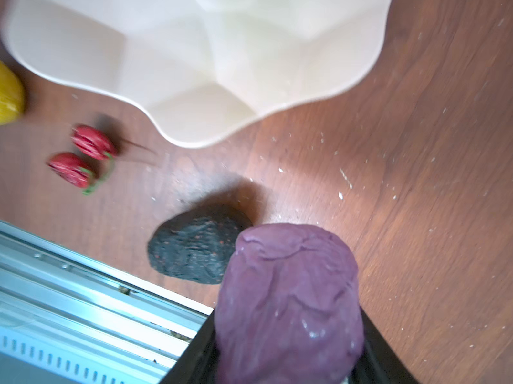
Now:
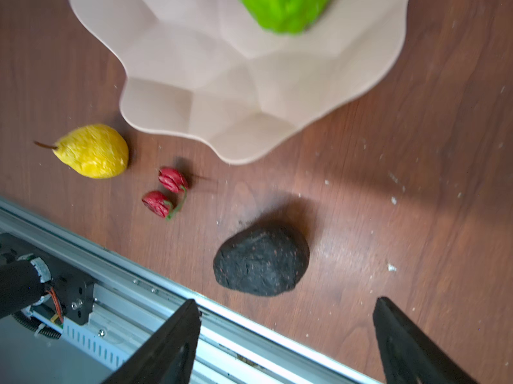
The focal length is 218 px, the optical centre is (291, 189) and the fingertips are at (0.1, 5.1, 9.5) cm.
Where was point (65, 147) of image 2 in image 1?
out of view
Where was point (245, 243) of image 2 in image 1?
[187, 230]
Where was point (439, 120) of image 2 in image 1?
[391, 127]
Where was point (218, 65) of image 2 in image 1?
[165, 8]
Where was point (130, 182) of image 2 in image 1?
[28, 135]
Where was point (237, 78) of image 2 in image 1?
[188, 32]
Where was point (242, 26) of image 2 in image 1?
out of view
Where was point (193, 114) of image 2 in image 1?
[126, 68]
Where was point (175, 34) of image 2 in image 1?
out of view
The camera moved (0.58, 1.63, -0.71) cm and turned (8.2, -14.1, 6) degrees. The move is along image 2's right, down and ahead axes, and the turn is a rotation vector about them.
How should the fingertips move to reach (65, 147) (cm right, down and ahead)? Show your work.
In image 1: out of view, so can't triangulate
Estimated depth ≈ 20.3 cm
Right of the camera ≈ -21.2 cm
Down from the camera ≈ -3.6 cm
Offset = (right, down, depth) - fingertips = (-21.2, -3.6, 20.3) - (0.1, 5.1, 9.5) = (-21.3, -8.7, 10.8) cm
Between the fingers? no
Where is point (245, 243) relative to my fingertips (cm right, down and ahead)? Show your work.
In image 1: (187, 230)
Lens distortion: small
With the camera's turn undone = (187, 230) rotated by (-8.2, 14.1, -6) degrees = (250, 267)
Shift in y = 267 - 243 = 24 px
Pixels from centre = 267 - 189 = 78 px
Depth = (focal length · move down - pixels from centre · move ahead) / shift = (218 · 1.63 - 78 · (-0.71)) / 24 = (355.34 - (-55.38)) / 24 = 410.72 / 24 = 17.1 cm
Right of the camera ≈ -3.6 cm
Down from the camera ≈ 4.0 cm
Offset = (right, down, depth) - fingertips = (-3.6, 4.0, 17.1) - (0.1, 5.1, 9.5) = (-3.7, -1.1, 7.6) cm
Between the fingers? no
